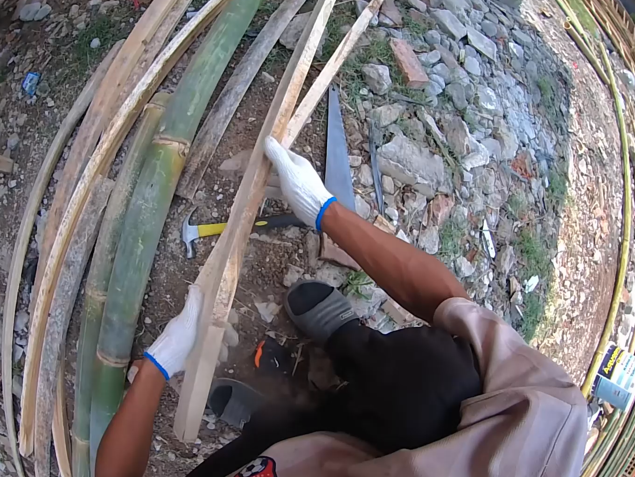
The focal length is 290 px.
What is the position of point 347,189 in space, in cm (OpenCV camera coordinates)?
(6.5, -10.1, 59.4)

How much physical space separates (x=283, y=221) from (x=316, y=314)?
19.2cm

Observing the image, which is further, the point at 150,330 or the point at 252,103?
the point at 252,103

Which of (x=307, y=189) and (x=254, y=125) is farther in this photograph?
(x=254, y=125)

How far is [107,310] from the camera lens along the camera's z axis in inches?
15.49

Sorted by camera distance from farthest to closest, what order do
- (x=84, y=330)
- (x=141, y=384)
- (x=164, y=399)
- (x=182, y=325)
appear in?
(x=164, y=399) > (x=84, y=330) > (x=182, y=325) > (x=141, y=384)

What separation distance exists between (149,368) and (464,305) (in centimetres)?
40.9

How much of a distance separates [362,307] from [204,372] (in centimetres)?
36.6

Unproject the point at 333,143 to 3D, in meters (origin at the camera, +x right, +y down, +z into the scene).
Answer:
(0.038, -0.201, 0.592)

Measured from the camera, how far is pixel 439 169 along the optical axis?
63.6 cm

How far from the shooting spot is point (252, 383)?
21.78 inches

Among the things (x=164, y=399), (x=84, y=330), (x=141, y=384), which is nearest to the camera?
(x=141, y=384)

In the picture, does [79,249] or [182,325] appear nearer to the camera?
[182,325]

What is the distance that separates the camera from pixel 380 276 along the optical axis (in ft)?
1.32

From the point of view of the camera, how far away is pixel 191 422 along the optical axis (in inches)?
12.98

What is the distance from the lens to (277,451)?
0.813ft

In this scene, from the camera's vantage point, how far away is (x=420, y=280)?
1.199 feet

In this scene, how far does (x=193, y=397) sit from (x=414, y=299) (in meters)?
0.34

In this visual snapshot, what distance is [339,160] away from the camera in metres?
0.59

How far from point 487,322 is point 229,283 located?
1.090ft

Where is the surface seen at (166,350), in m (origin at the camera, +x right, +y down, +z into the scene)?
(-0.208, 0.159, 0.341)

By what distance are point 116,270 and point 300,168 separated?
0.35 meters

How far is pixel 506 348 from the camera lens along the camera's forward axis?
0.673 ft
